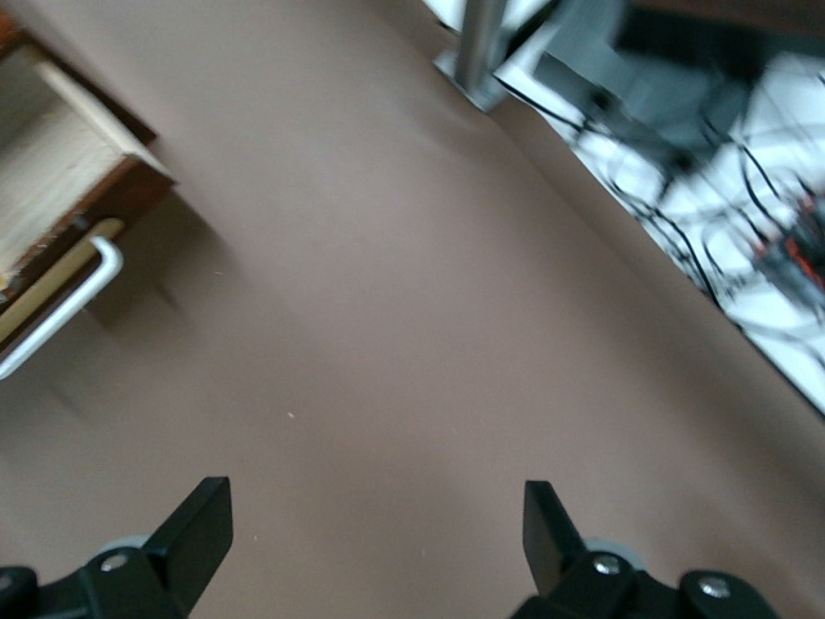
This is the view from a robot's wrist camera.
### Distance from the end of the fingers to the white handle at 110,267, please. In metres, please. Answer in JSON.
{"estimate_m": 0.400}

